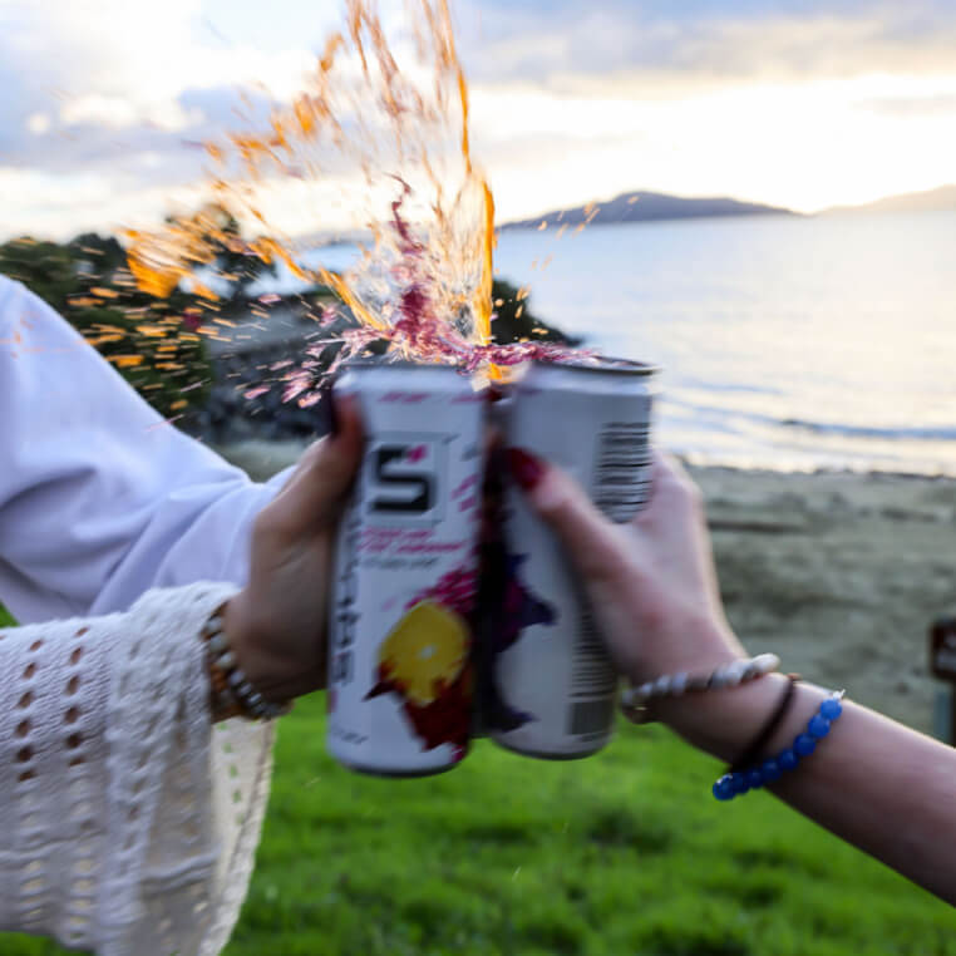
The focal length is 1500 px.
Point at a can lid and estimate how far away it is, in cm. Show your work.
Pixel: (600, 365)
Edges: (533, 361), (659, 369)
Size in the image = sqrt((659 - 533)^2 + (369 - 361)^2) = 126 px
Physical size ≈ 5.1 cm
Depth = focal length * physical size / size in the image = 1500 * 5.1 / 126 = 60.7 cm
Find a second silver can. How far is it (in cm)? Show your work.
Pixel: (541, 573)
Edges: (537, 754), (590, 363)
Size in the image = sqrt((590 - 537)^2 + (754 - 363)^2) = 395 px
Physical size ≈ 15.8 cm
Depth = focal length * physical size / size in the image = 1500 * 15.8 / 395 = 60.0 cm
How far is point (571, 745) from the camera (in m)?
0.606
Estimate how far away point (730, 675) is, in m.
0.565
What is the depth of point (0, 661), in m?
0.668
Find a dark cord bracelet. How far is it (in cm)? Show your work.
Pixel: (767, 728)
Edges: (738, 772), (799, 675)
Size in the image = sqrt((799 - 738)^2 + (772 - 675)^2) = 115 px
Physical size ≈ 4.4 cm
Depth = focal length * physical size / size in the image = 1500 * 4.4 / 115 = 57.4 cm
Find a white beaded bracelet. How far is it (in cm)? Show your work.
Pixel: (693, 684)
Edges: (621, 705), (779, 659)
Size in the image = sqrt((779 - 621)^2 + (705 - 659)^2) = 165 px
Physical size ≈ 6.2 cm
Depth = focal length * physical size / size in the image = 1500 * 6.2 / 165 = 56.4 cm
